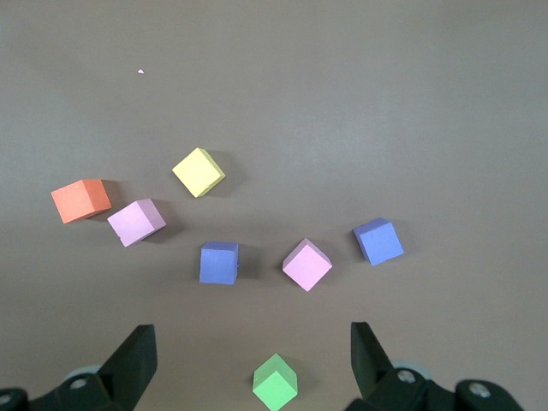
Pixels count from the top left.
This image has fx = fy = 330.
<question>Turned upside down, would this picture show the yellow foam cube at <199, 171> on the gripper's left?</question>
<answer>no</answer>
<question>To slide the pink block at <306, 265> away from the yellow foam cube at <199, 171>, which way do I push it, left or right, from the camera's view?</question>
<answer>right</answer>
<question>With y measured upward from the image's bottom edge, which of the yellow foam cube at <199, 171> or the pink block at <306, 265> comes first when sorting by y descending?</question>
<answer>the yellow foam cube</answer>
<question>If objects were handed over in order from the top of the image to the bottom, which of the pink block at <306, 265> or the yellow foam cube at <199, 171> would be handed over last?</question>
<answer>the pink block</answer>
